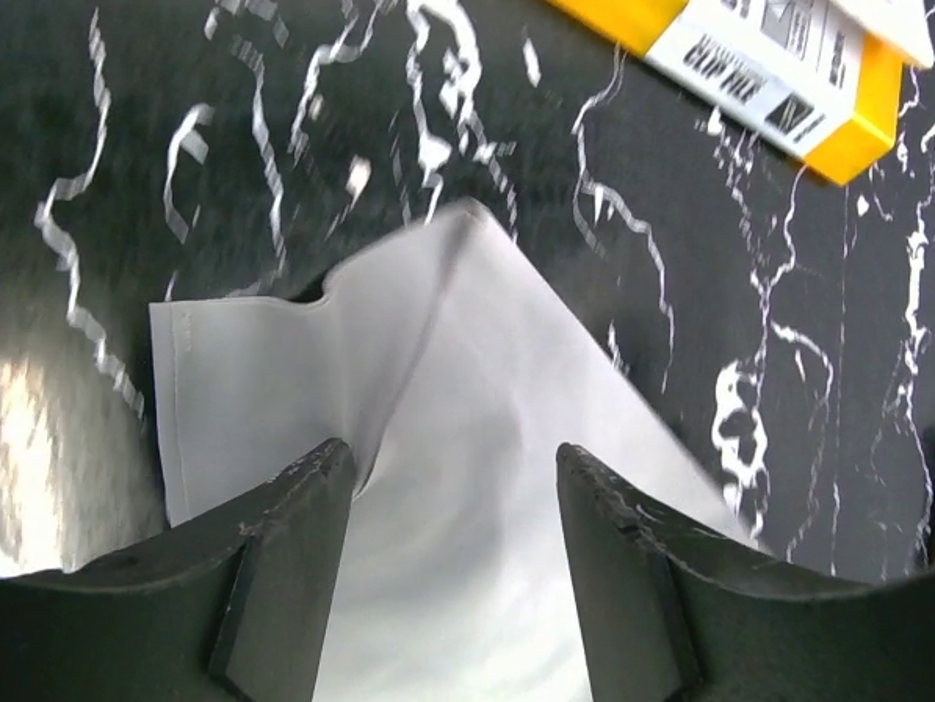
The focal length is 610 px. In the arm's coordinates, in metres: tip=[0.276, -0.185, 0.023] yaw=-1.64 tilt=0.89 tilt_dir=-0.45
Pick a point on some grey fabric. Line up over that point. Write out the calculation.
Grey fabric: pixel (437, 356)
Where the gripper would land: (430, 451)
Offset right in the picture ~ 0.001 m
Offset up in the picture ~ 0.025 m
Picture right, in the arm's axes = (cos(yaw), sin(yaw)) = (cos(-1.64), sin(-1.64)) = (-0.069, -0.998)
Picture up, in the arm's axes = (-sin(yaw), cos(yaw)) = (0.998, -0.069)
Move = offset right * picture right + offset up * picture up = 0.001 * (-0.069, -0.998) + 0.025 * (0.998, -0.069) = (0.025, -0.003) m
Goal = tip + move = (0.276, -0.185) + (0.025, -0.003) = (0.301, -0.188) m
Length of the move = sqrt(0.025**2 + (-0.003)**2) = 0.025 m
Already lined up (within 0.02 m)? 0.025 >= 0.02, so no
